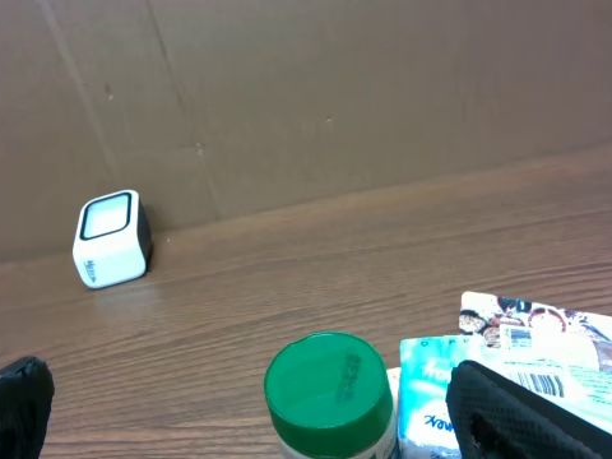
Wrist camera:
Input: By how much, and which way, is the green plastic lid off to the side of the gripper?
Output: 0.038 metres right
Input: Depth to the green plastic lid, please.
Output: 0.207 metres
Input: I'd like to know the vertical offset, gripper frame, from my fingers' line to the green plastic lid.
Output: 0.092 metres down
